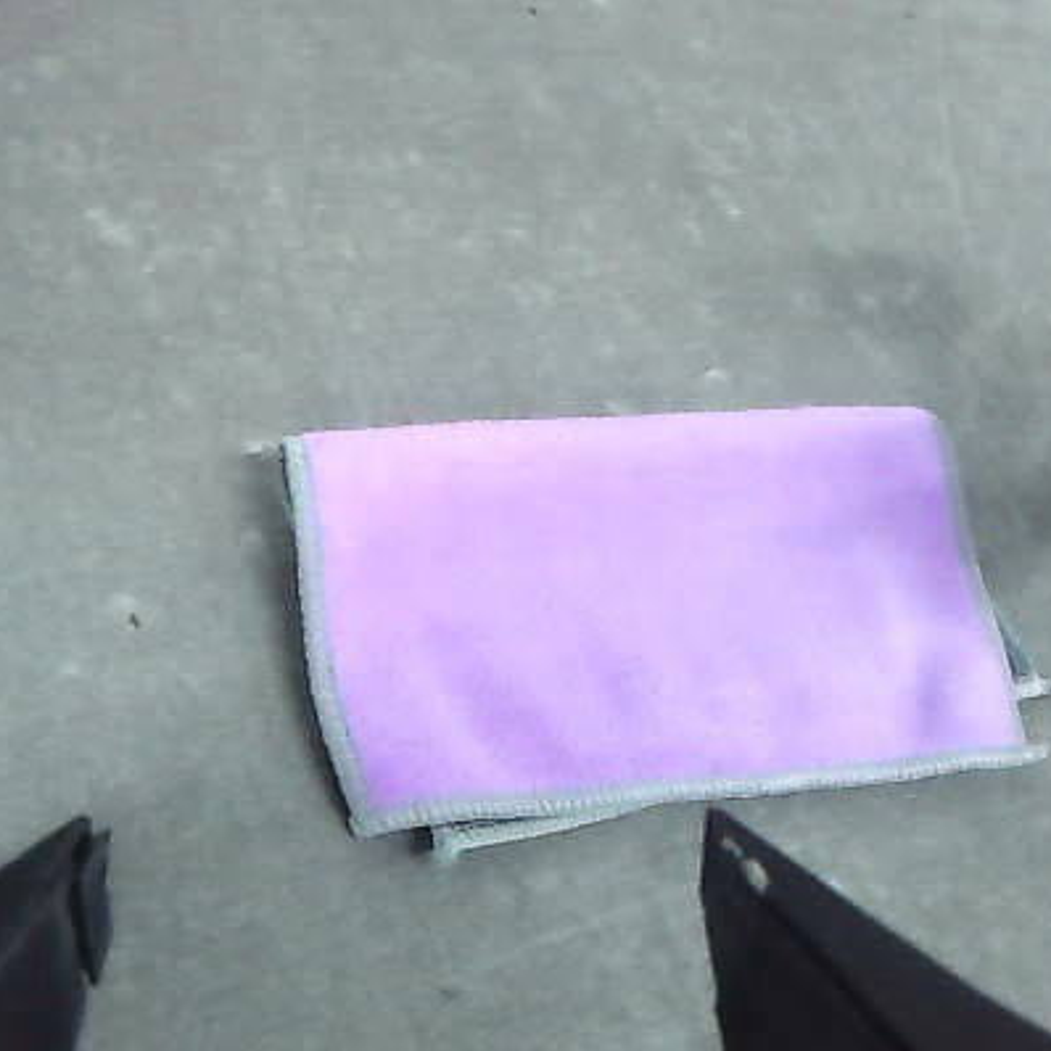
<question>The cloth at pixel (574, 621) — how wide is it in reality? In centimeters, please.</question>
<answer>12.2 centimeters</answer>
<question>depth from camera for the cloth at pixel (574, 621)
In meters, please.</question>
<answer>0.342 meters</answer>
